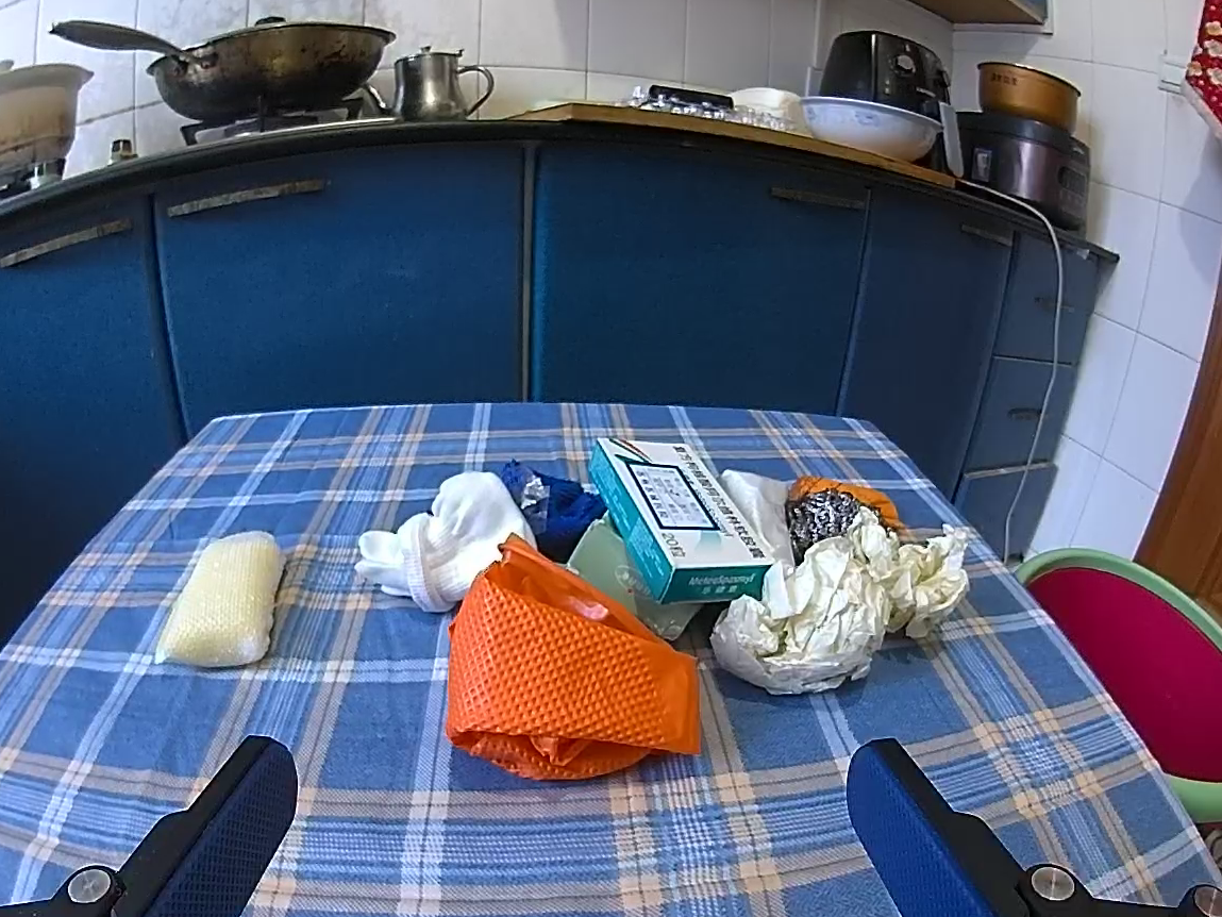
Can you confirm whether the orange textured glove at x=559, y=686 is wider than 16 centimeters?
no

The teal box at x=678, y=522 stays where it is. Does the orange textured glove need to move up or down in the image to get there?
up

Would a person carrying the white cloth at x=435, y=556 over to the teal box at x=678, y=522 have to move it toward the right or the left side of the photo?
right

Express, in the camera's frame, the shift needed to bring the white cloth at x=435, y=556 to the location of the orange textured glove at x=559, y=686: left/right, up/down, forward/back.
right by 5.7 centimeters / down by 4.0 centimeters / back by 8.2 centimeters

